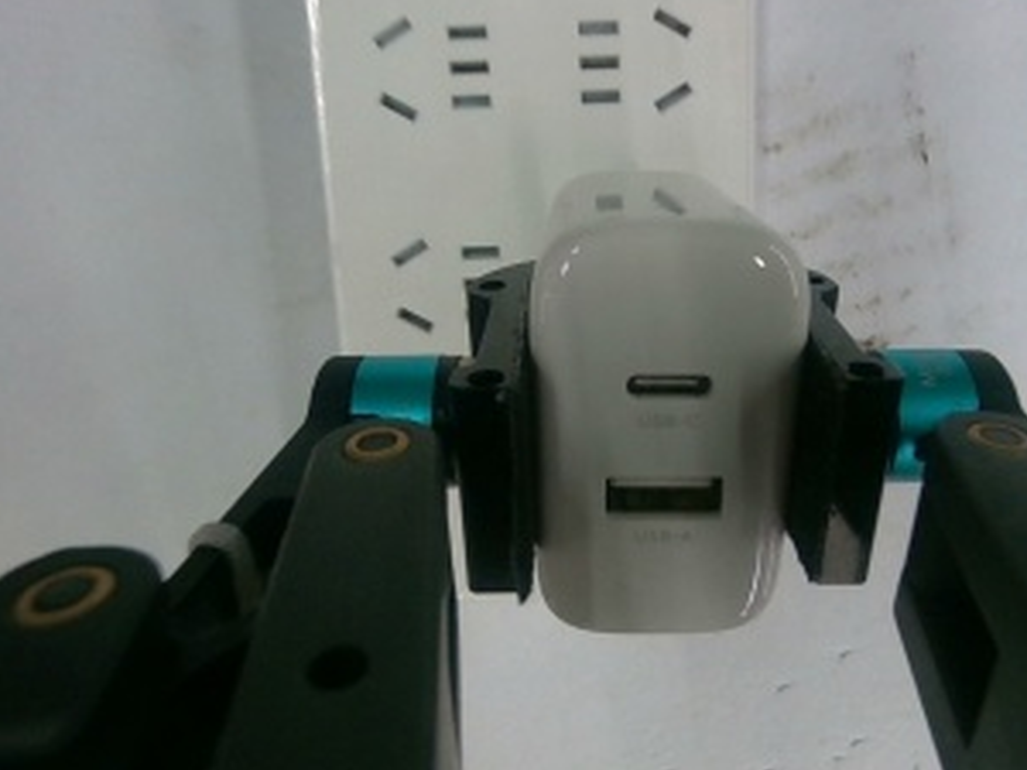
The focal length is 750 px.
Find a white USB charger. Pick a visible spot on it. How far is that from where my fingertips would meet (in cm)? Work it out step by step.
Where the fingertips would meet: at (643, 409), depth ≈ 11.2 cm
White USB charger: at (665, 436), depth ≈ 9.0 cm
Forward = object depth - fingertip depth = 9.0 - 11.2 = -2.2 cm
Right of the fingertips ≈ 0.1 cm
Down from the fingertips ≈ 0.2 cm
Straight-line distance = √(forward² + right² + down²) = √((-2.2)² + 0.1² + 0.2²) = 2.2 cm
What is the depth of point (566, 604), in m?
0.101
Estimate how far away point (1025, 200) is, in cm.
18.0
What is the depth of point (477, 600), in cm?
19.9
